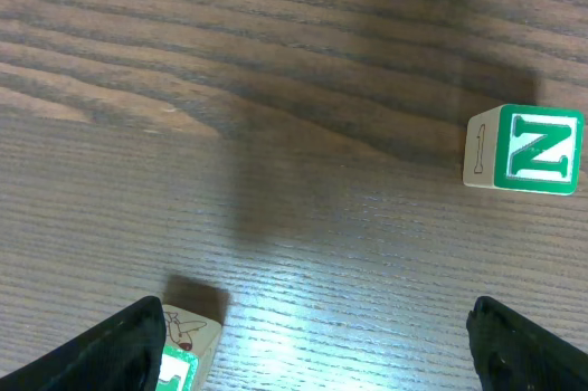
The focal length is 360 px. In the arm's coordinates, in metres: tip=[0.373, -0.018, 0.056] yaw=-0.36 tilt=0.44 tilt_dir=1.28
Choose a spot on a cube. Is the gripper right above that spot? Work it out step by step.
Cube: pixel (523, 143)
Going straight down, the gripper lands at: (316, 265)
Error right in the picture ≈ 0.072 m
Error up in the picture ≈ 0.051 m
Picture right, in the arm's axes = (cos(yaw), sin(yaw)) = (cos(-0.36), sin(-0.36)) = (0.936, -0.352)
Picture up, in the arm's axes = (-sin(yaw), cos(yaw)) = (0.352, 0.936)
Move = error right * picture right + error up * picture up = 0.072 * (0.936, -0.352) + 0.051 * (0.352, 0.936) = (0.085, 0.022) m
New position = tip + move = (0.373, -0.018) + (0.085, 0.022) = (0.458, 0.004) m
Length of the move = sqrt(0.085^2 + 0.022^2) = 0.088 m
Lined up (within 0.02 m)? 0.088 >= 0.02, so no
